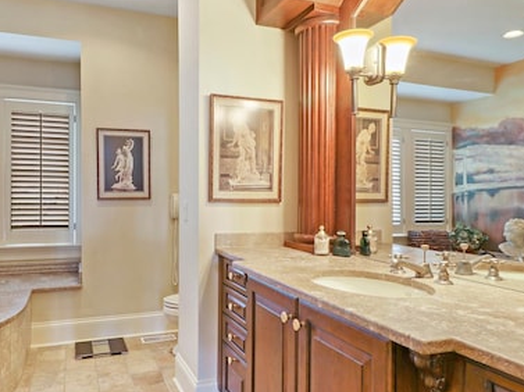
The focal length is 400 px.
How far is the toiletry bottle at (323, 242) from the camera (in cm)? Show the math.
Edges: (322, 224), (321, 255)
Physical span ≈ 16.8 cm
Span in the image = √((322 - 321)² + (255 - 224)²) = 31 px
Depth = focal length × physical span / span in the image = 400 × 16.8 / 31 = 216.8 cm
